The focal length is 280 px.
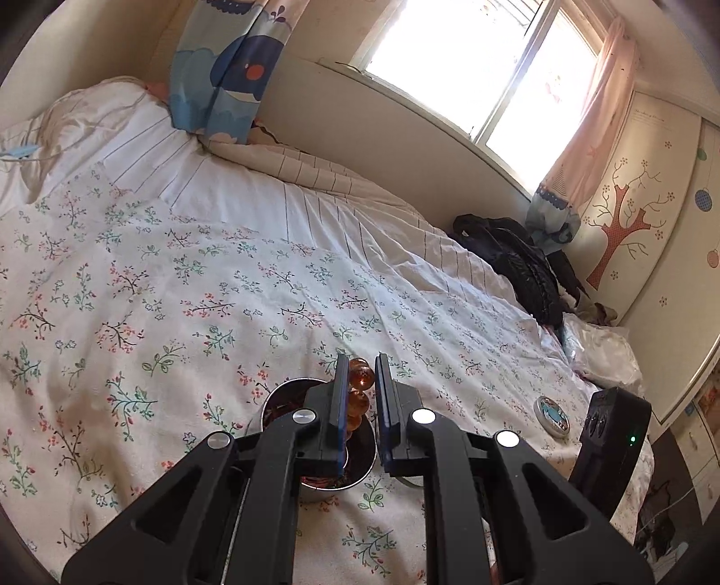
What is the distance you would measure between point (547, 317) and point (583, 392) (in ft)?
1.06

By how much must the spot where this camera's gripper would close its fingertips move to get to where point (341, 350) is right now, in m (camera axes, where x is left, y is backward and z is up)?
(0.018, -0.178, -0.030)

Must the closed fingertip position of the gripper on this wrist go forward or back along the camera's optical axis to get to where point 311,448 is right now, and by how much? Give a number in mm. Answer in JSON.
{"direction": "back", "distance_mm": 60}

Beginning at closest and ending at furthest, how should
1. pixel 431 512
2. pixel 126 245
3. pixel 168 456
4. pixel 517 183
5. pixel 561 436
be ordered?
pixel 431 512, pixel 168 456, pixel 126 245, pixel 561 436, pixel 517 183

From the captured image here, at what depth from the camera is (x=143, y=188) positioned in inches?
14.74

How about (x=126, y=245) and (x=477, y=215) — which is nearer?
(x=126, y=245)

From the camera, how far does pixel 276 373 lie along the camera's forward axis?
254 millimetres

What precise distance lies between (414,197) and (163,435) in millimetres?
1130

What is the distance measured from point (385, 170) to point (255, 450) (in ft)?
3.52

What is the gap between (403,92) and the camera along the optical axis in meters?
0.94

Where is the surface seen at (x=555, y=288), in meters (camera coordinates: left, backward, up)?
(-0.785, -0.897, 0.018)

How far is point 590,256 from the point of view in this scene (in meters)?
1.22

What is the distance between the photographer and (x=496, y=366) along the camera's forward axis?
0.46 m

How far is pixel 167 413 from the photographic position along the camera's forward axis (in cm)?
15.7

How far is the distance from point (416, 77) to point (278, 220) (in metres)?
1.00

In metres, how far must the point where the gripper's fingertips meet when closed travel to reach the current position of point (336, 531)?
0.16

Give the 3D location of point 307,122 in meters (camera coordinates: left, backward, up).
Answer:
(0.176, -0.839, 0.603)

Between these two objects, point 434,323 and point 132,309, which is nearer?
point 132,309

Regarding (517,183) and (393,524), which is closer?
(393,524)

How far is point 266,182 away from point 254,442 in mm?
695

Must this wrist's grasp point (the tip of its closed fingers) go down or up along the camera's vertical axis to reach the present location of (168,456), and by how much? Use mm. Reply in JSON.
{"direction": "down", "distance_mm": 78}

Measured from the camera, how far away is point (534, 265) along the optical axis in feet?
2.96

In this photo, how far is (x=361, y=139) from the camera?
2.997 ft

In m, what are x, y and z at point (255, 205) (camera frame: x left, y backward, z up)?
(0.218, -0.546, 0.187)

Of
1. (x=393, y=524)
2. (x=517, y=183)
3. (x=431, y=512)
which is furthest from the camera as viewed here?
(x=517, y=183)

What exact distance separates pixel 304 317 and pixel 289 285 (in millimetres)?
76

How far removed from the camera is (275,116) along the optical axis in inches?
31.50
